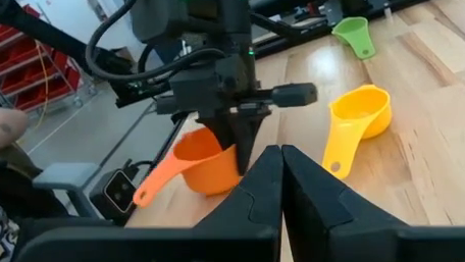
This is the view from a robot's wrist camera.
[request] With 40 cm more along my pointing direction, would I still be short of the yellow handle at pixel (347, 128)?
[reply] No.
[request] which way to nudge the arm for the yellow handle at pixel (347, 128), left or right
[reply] Right.
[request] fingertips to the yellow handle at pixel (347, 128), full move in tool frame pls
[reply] Right by 8.7 cm; down by 9.0 cm; forward by 21.2 cm.
